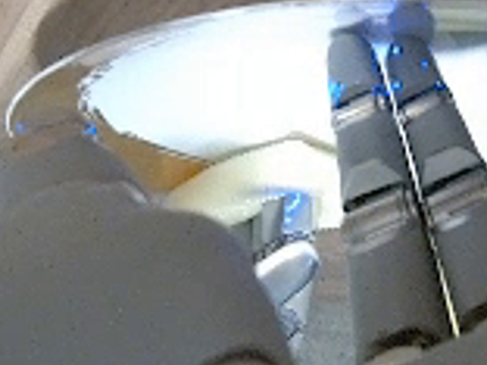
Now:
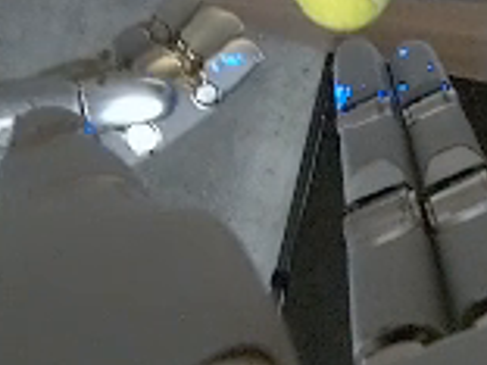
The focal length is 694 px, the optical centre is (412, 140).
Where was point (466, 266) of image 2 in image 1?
on the gripper
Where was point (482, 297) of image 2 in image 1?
on the gripper
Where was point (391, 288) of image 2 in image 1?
on the gripper
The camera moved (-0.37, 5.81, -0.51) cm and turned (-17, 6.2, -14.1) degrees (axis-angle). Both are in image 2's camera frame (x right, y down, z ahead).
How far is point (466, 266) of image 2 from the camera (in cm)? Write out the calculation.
Match in image 1: it moves with the camera, so can't triangulate
Depth ≈ 9.7 cm
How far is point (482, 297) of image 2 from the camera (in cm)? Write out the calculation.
Match in image 1: it moves with the camera, so can't triangulate
Depth ≈ 9.2 cm
